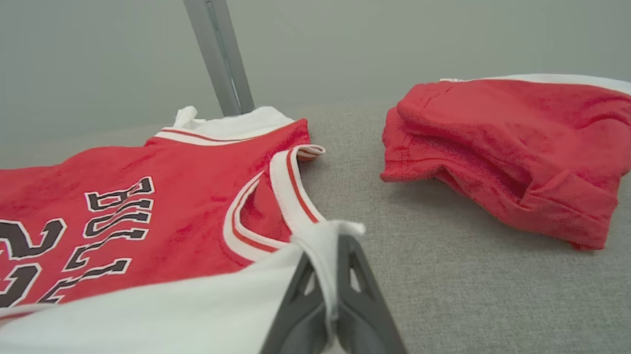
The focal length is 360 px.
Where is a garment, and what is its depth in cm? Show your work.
Location: (457, 141)
Opposite edges: (402, 99), (626, 173)
Span in pixels = √((626 - 402)² + (173 - 99)²) = 236 px
Real span ≈ 14.0 cm
Depth = focal length · real span / span in pixels = 360 · 14.0 / 236 = 21.4 cm
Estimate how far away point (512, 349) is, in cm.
17.5
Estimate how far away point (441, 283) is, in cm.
20.6
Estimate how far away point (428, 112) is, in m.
0.231
